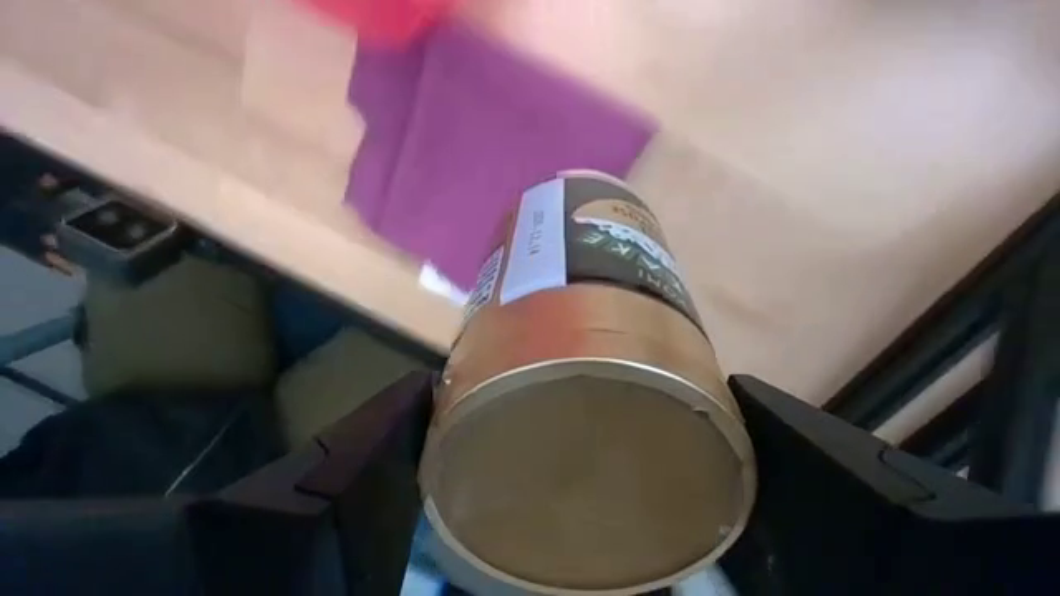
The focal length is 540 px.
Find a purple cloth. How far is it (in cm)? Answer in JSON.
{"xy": [481, 121], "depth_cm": 24.4}
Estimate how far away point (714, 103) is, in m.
0.247
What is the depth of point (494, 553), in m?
0.098
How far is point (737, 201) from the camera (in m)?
0.268
